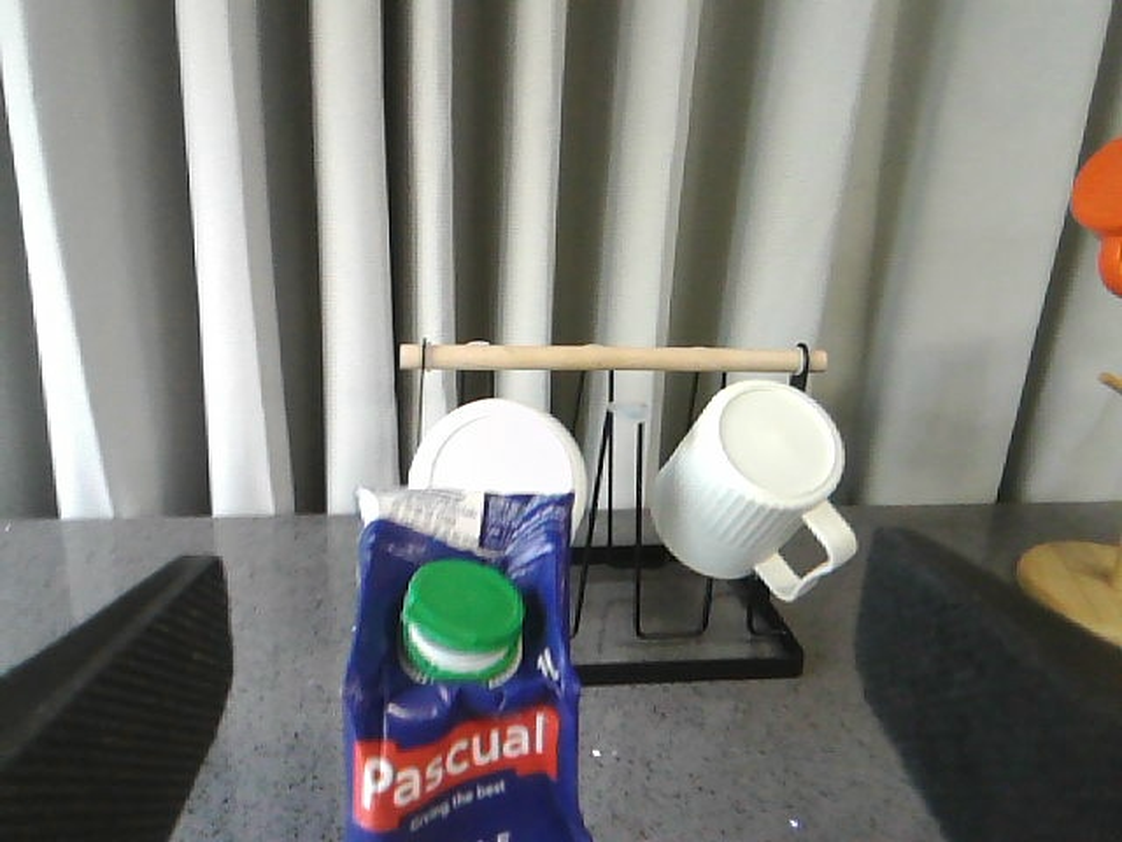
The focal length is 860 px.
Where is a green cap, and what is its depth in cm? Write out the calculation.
Position in the image: (461, 614)
Edges: (402, 620), (521, 620)
Size in the image = 521 - 402 = 119 px
Physical size: about 2.9 cm
Depth = focal length * physical size / size in the image = 860 * 2.9 / 119 = 21.0 cm
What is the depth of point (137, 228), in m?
0.595
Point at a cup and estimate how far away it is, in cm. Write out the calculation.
Position in the image: (754, 472)
Edges: (686, 437), (851, 556)
Size in the image = sqrt((851 - 686)^2 + (556 - 437)^2) = 203 px
Physical size: about 10.0 cm
Depth = focal length * physical size / size in the image = 860 * 10.0 / 203 = 42.4 cm
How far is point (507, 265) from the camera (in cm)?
59.8
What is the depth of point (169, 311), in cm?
62.5
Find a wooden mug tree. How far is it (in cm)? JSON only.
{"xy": [1073, 577], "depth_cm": 59.5}
